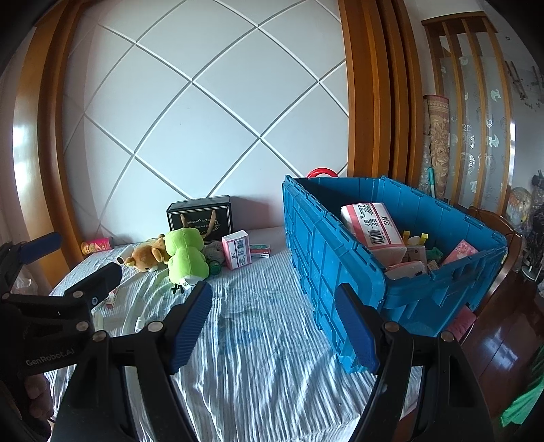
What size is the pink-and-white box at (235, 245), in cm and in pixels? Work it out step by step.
Physical size ≈ 12.6 cm
Edge pixels: (233, 233), (240, 267)
Size in pixels = √((240 - 233)² + (267 - 233)²) = 35 px
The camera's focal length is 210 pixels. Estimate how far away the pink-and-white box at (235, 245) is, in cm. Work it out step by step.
Depth = focal length · physical size / size in pixels = 210 · 12.6 / 35 = 75.6 cm
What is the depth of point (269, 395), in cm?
32.2
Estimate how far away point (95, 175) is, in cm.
74.3
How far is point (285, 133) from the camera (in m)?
0.901
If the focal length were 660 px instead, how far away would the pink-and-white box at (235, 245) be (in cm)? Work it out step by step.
Depth = focal length · physical size / size in pixels = 660 · 12.6 / 35 = 237.6 cm
